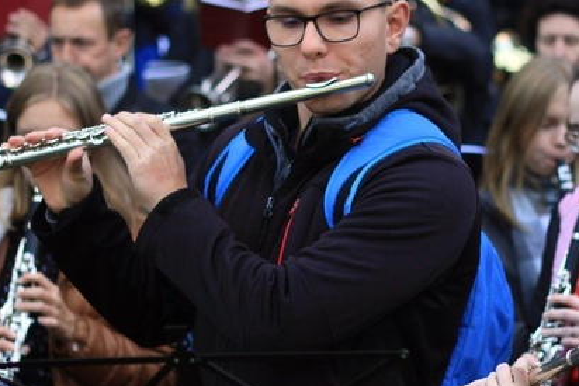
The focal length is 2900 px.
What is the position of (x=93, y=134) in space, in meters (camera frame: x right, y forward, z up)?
(-0.44, 6.58, 0.13)

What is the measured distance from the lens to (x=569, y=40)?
13343 mm

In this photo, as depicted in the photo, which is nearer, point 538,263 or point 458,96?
point 538,263

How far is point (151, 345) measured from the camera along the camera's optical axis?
7137 millimetres

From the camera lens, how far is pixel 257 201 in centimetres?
658

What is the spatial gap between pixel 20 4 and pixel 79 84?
13.5 feet

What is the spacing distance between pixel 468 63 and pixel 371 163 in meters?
8.67

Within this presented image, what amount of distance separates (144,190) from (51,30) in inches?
264

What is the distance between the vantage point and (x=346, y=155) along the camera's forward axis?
6378 millimetres

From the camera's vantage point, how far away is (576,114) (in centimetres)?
905

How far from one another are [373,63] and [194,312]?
91 centimetres

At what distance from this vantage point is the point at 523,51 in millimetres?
15868

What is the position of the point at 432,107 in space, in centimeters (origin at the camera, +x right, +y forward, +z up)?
(33, 663, 20)

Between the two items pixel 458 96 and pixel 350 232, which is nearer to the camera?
pixel 350 232

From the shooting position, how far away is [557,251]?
8.74m

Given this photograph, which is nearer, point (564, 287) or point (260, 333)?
point (260, 333)

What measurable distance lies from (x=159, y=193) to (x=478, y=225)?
29.9 inches

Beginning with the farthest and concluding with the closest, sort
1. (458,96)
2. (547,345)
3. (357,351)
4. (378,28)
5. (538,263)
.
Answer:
(458,96)
(538,263)
(547,345)
(378,28)
(357,351)

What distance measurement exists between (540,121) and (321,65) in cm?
424

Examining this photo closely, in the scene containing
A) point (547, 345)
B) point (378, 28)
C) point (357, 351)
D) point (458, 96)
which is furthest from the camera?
point (458, 96)

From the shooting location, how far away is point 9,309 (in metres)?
8.68

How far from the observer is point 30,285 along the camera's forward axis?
854cm

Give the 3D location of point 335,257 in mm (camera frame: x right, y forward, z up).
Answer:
(93, 5906, -132)
